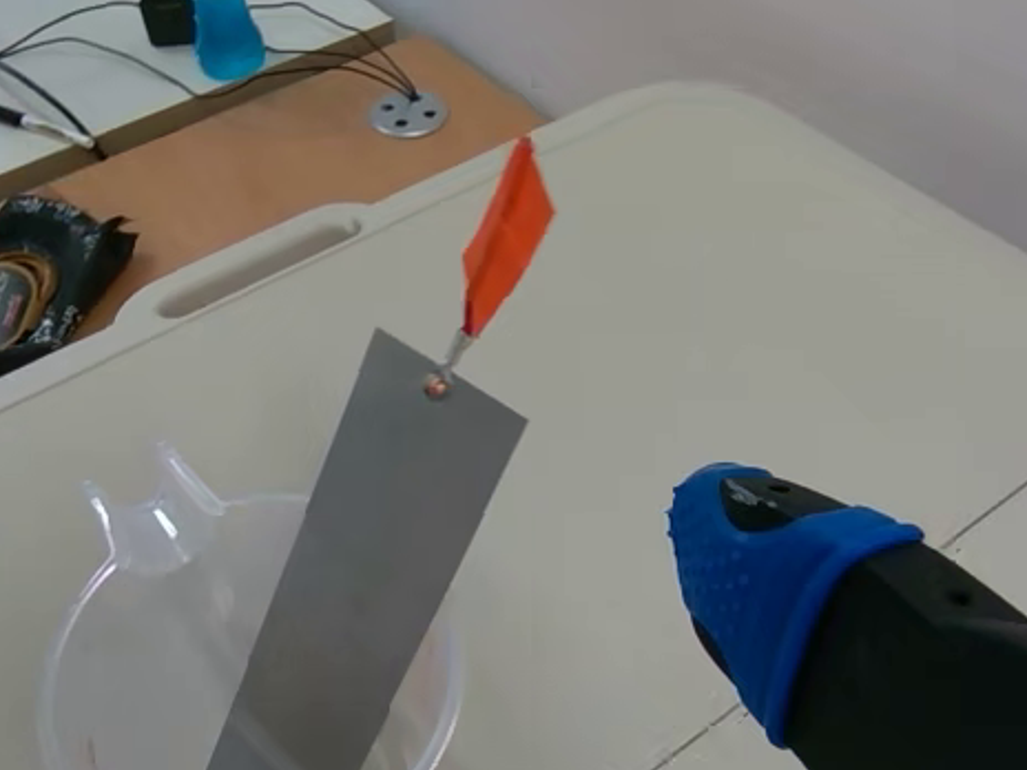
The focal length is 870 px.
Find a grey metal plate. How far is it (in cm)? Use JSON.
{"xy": [412, 467], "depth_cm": 19.4}
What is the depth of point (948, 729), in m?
0.072
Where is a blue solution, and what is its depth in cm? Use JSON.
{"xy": [229, 47], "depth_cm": 85.9}
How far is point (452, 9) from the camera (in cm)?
85.0
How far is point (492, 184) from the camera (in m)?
0.418
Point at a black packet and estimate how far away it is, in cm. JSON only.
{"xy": [43, 262], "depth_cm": 70.0}
